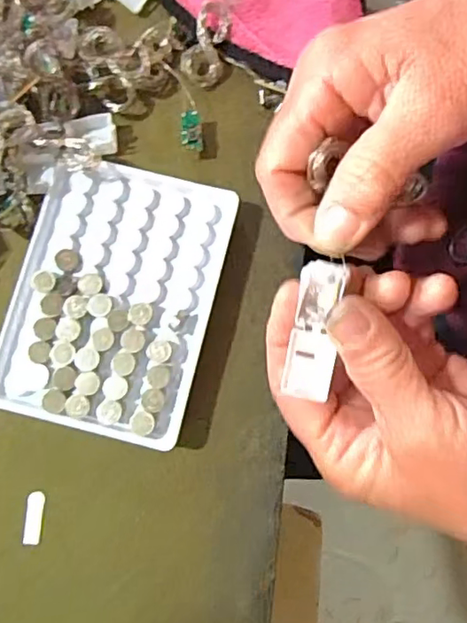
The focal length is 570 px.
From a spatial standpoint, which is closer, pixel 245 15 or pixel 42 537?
pixel 42 537

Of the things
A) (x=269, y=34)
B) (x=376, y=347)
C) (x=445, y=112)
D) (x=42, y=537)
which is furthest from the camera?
(x=269, y=34)

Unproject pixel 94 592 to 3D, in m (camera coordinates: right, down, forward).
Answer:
(-0.066, 0.133, 0.274)

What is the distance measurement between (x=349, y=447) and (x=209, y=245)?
0.393ft

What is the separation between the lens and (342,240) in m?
0.219

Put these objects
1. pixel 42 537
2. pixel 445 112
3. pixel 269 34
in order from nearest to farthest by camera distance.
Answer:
pixel 445 112, pixel 42 537, pixel 269 34

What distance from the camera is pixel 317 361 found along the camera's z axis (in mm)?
236

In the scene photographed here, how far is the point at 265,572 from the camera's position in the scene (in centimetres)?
27.4

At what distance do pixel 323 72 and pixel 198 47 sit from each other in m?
0.119

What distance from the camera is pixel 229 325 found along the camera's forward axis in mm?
293

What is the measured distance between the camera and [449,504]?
214mm

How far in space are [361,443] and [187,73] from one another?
0.692 feet

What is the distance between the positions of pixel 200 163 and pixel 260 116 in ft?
0.141

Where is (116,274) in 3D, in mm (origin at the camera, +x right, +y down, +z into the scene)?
(-58, -19, 281)

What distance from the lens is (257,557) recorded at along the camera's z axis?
27.3cm

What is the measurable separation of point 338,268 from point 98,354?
0.119 meters

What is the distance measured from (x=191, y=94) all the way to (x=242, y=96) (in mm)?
28

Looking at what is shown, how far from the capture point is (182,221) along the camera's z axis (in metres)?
0.287

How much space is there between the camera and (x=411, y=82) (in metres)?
0.199

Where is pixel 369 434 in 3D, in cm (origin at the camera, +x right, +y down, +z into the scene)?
(5.5, 5.0, 23.5)

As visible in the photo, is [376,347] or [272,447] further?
[272,447]

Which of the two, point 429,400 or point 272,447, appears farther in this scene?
point 272,447

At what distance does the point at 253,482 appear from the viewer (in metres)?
0.280
